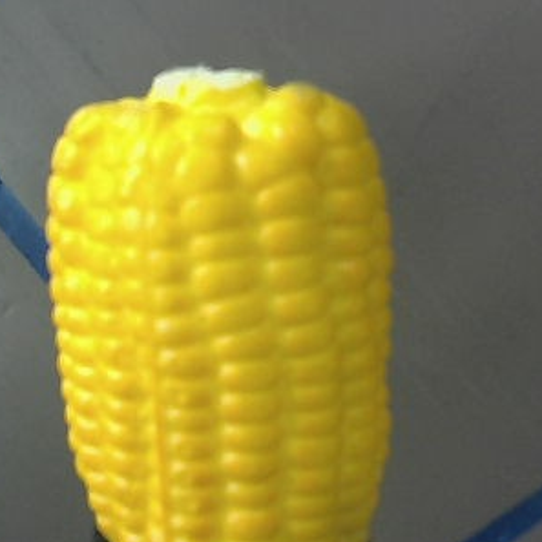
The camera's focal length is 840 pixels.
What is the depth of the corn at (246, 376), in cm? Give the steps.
Physical size ≈ 4.7 cm
Edge pixels: (61, 376), (387, 376)
Size in pixels = 387 - 61 = 326 px
Distance from the camera = focal length · physical size / size in pixels = 840 · 4.7 / 326 = 12.1 cm
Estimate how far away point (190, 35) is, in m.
0.252
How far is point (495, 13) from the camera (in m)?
0.248
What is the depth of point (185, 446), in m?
0.113
